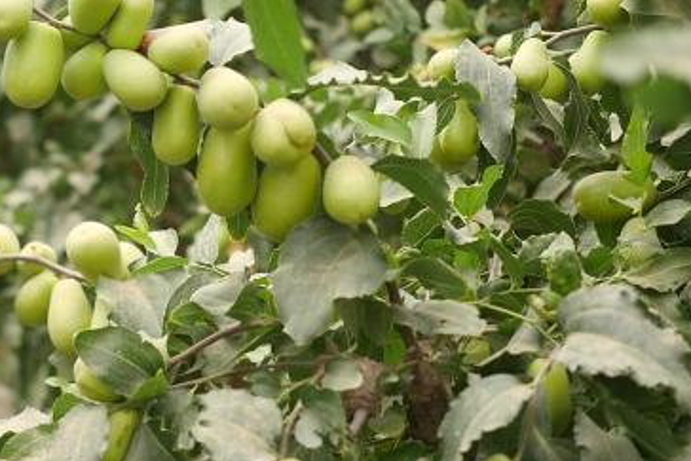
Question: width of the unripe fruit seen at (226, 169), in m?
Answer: 0.023m

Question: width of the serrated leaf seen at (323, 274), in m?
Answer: 0.036m

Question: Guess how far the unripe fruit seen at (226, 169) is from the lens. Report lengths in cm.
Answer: 79.7cm

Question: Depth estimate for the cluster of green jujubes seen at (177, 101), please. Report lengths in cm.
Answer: 81.5cm

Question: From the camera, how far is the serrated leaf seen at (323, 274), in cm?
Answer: 76.9cm

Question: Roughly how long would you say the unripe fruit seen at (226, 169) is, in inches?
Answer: 1.4in

